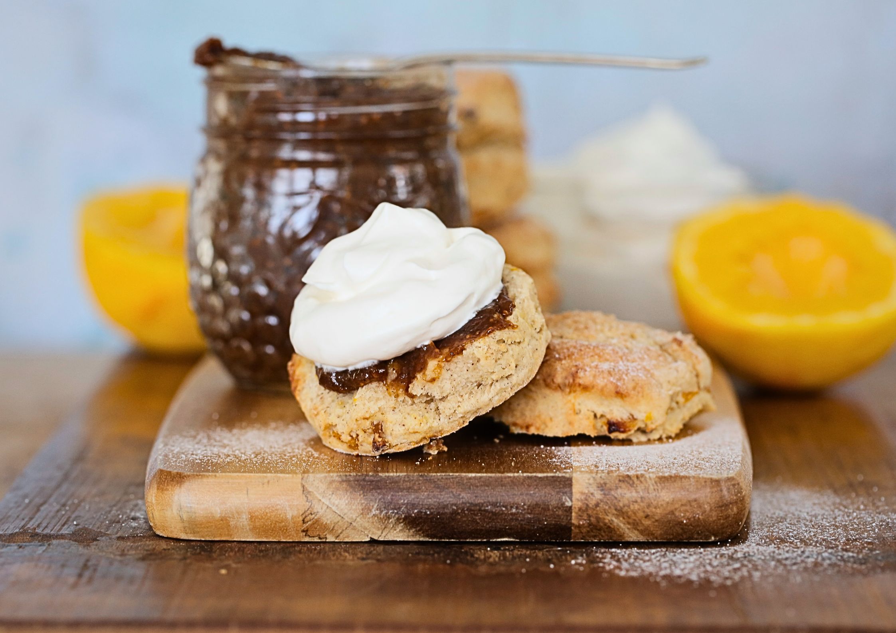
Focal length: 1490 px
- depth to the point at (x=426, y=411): 37.6 cm
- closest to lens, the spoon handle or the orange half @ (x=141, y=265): The spoon handle
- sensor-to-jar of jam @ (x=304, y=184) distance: 42.4 cm
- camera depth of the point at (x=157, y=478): 37.8 cm
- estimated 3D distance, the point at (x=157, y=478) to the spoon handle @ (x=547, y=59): 16.2 cm
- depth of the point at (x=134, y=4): 61.4 cm
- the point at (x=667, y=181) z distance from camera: 58.0 cm
